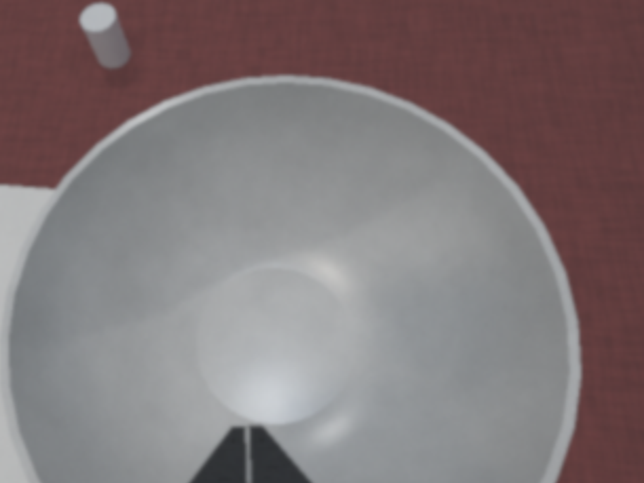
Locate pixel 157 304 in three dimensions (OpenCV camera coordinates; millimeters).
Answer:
(-79, 31, 187)

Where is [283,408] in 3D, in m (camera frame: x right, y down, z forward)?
(-0.019, 0.077, 0.184)

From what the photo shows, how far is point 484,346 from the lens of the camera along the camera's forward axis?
0.171 meters

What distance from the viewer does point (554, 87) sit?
27.8 cm

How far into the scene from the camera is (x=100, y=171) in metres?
0.155

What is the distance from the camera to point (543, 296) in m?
0.155

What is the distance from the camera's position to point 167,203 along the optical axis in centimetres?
18.7

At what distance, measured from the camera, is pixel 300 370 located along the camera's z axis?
0.192m

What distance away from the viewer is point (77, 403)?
5.47 inches

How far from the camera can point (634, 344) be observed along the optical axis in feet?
0.728
